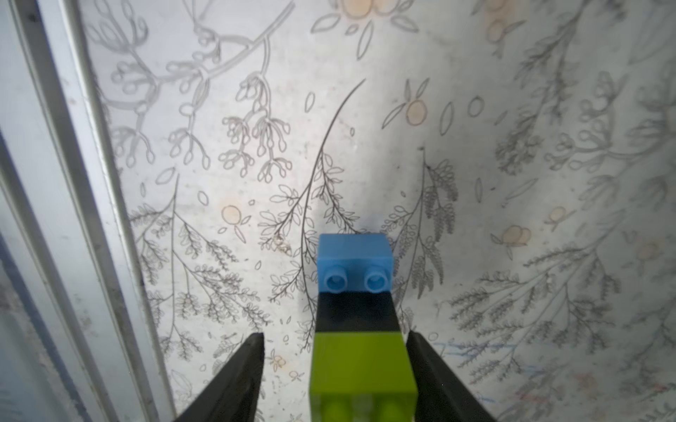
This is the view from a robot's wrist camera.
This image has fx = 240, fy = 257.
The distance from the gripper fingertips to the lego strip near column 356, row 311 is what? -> roughly 0.7 in
